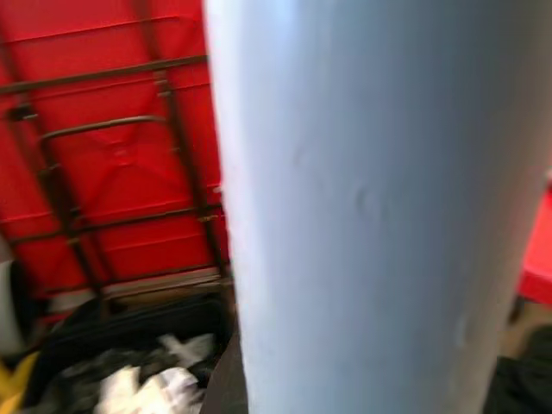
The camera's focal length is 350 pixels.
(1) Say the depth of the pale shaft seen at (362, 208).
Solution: The pale shaft seen at (362, 208) sits 0.05 m from the camera.
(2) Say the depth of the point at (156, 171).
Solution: The point at (156, 171) sits 0.88 m from the camera.
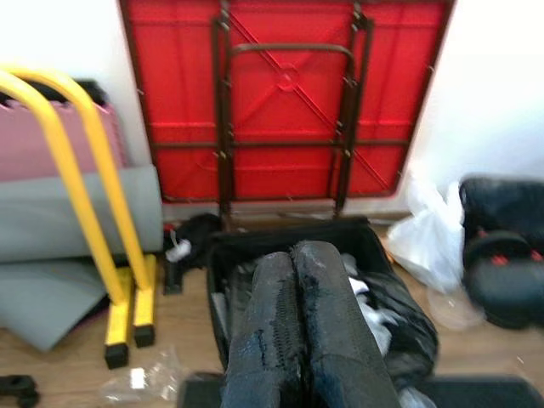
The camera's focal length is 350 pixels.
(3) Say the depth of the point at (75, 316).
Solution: The point at (75, 316) sits 0.87 m from the camera.
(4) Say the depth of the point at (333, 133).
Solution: The point at (333, 133) sits 1.00 m from the camera.
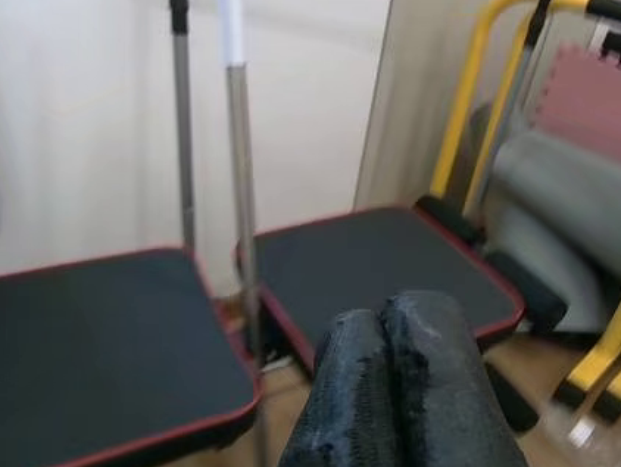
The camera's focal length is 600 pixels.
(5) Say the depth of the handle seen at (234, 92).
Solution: The handle seen at (234, 92) sits 0.60 m from the camera.
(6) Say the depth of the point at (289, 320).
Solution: The point at (289, 320) sits 0.64 m from the camera.
